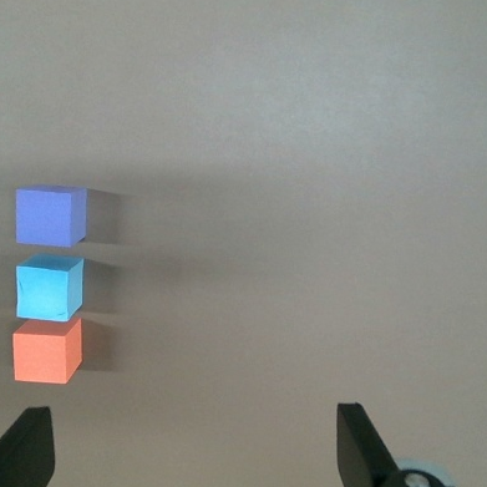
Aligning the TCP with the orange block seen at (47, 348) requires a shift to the left.
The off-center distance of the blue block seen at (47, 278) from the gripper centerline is 19cm left.
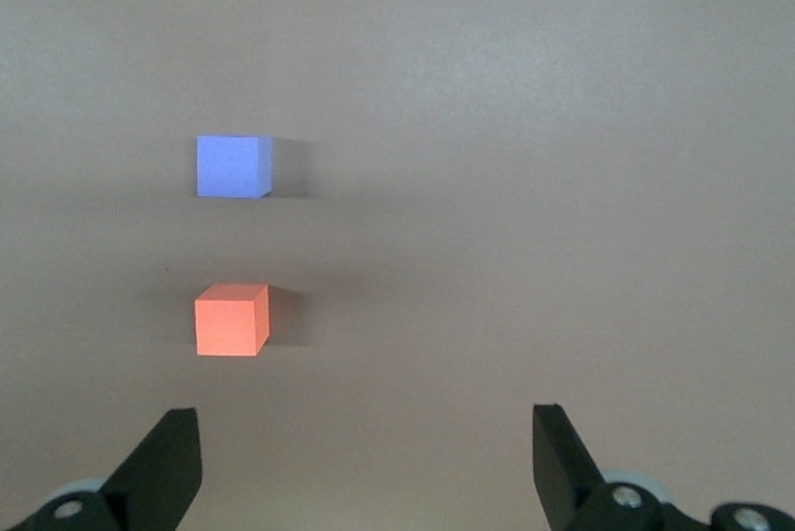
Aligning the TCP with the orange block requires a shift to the left.
